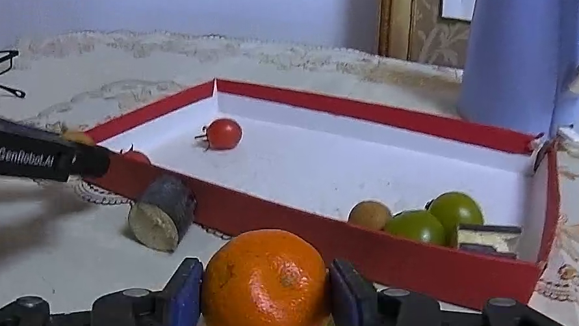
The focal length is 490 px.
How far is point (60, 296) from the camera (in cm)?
22.4
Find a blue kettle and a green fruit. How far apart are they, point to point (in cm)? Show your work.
Blue kettle: at (539, 43), depth ~ 40.2 cm
Green fruit: at (420, 226), depth ~ 24.0 cm
Offset across the image ~ 23.1 cm
Depth offset = 40.2 - 24.0 = 16.2 cm
Total distance = sqrt(offset across the image**2 + depth offset**2) = sqrt(23.1**2 + 16.2**2) = 28.2 cm
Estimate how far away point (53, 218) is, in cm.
29.3
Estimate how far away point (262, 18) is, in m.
1.109
